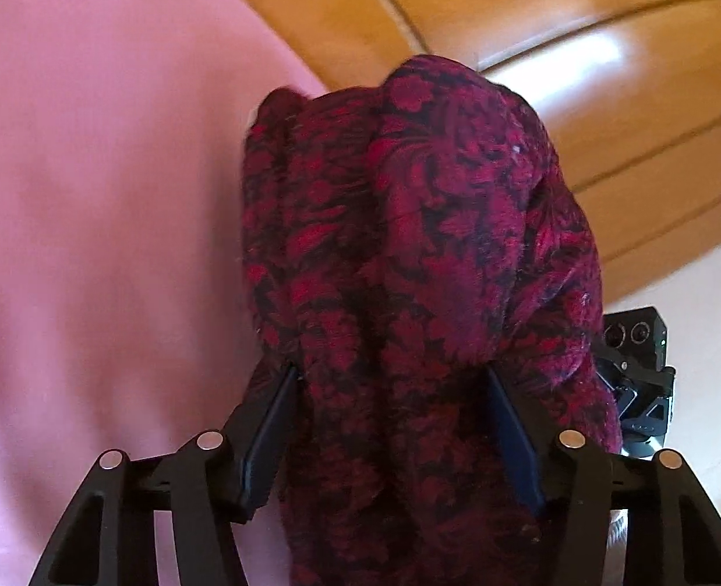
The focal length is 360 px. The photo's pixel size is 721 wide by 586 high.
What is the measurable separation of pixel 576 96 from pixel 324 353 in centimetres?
70.5

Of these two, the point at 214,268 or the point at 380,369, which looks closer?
the point at 380,369

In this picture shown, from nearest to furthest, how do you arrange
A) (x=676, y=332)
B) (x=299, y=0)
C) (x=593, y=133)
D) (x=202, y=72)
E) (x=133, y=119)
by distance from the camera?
(x=133, y=119) < (x=202, y=72) < (x=299, y=0) < (x=593, y=133) < (x=676, y=332)

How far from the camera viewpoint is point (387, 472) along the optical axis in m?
0.103

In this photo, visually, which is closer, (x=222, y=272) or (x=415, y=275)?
(x=415, y=275)

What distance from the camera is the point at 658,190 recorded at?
655mm

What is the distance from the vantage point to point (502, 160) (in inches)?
4.34

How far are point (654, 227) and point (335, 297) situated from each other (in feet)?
3.536

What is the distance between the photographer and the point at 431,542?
0.090 m

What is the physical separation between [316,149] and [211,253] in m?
0.064

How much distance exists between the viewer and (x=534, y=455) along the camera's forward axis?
2.71 inches

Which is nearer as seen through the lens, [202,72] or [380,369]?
[380,369]

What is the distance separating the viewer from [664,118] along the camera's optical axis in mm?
510

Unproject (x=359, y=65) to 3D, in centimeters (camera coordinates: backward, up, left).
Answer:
(-46.2, 34.3, 0.9)

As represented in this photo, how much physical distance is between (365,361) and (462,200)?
0.193 feet

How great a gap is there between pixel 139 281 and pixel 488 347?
0.396 feet

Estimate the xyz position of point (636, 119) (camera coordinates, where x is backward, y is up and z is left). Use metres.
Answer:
(-0.531, 0.374, -0.589)

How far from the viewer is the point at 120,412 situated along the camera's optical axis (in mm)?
84

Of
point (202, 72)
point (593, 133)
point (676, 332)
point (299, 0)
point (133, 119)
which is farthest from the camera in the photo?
point (676, 332)

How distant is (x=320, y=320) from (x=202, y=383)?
51mm

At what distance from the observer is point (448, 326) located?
104 millimetres

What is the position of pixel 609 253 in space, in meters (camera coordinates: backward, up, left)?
(-0.855, 0.111, -0.724)

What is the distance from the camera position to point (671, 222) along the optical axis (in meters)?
0.735
